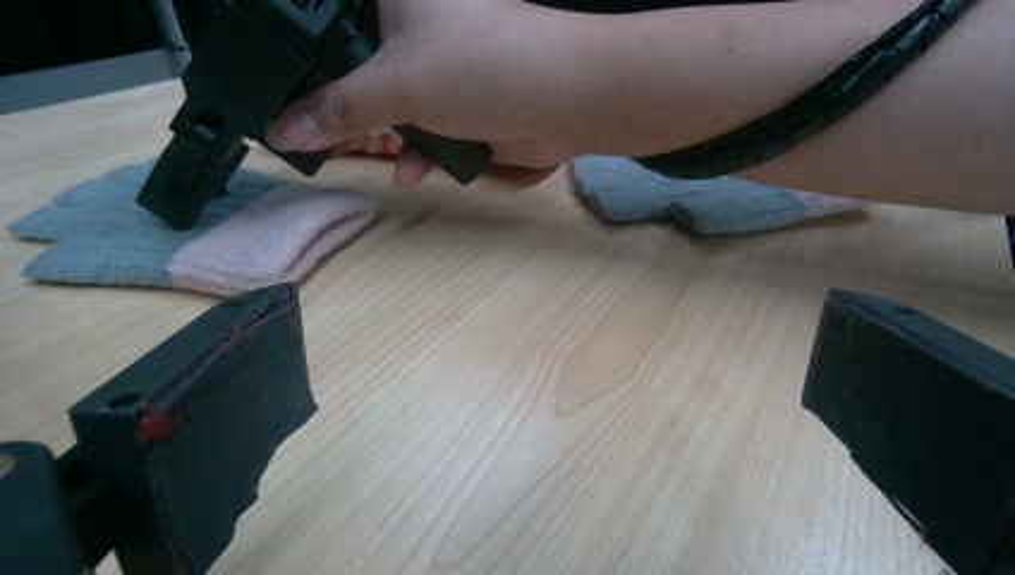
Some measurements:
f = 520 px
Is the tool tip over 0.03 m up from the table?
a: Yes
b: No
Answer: a
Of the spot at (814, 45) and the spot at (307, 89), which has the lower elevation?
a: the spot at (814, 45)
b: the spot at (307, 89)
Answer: b
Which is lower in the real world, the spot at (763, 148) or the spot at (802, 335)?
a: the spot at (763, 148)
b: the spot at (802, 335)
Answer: b
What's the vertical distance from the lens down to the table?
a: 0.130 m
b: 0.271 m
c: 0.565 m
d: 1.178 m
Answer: a
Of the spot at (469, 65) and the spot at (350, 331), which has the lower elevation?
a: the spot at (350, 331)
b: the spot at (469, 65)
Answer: a
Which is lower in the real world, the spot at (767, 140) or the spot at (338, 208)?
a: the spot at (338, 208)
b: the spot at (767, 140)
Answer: a
